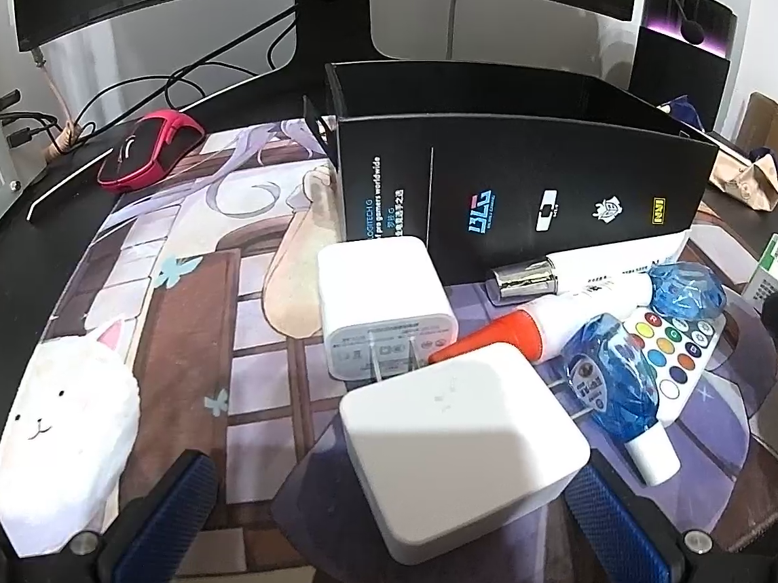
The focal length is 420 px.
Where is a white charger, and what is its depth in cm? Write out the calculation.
Pixel: (387, 313)
Edge pixels: (321, 316), (447, 298)
Apparent size = √((447 − 321)² + (316 − 298)²) = 127 px
Real size ≈ 3.9 cm
Depth = focal length × real size / apparent size = 420 × 3.9 / 127 = 12.9 cm
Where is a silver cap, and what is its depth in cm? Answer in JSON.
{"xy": [516, 283], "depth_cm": 15.5}
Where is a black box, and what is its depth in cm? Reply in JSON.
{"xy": [497, 163], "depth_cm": 13.5}
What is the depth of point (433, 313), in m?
0.125
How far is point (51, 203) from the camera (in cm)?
25.6
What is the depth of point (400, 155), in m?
0.127
